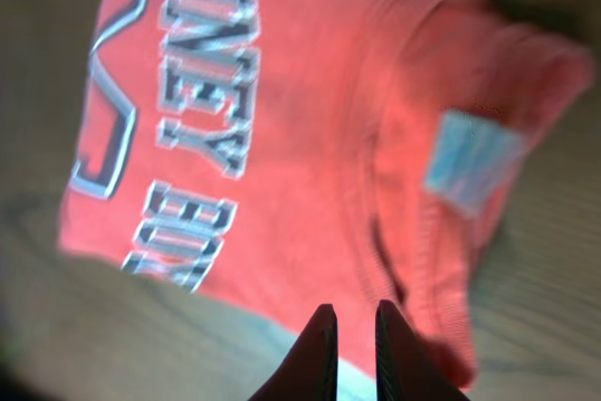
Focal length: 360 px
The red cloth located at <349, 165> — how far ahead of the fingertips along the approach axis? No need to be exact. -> 10 centimeters
